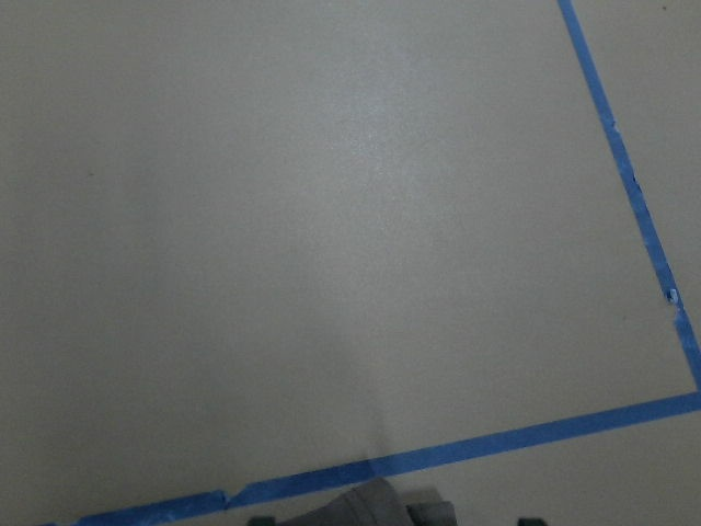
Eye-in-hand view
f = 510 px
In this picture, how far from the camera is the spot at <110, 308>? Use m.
about 0.273 m
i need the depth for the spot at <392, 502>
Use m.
about 0.251 m
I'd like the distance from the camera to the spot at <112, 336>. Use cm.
about 26.9 cm
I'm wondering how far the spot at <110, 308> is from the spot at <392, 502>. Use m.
about 0.179 m
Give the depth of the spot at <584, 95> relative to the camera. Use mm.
about 338 mm
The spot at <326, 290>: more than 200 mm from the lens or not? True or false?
true
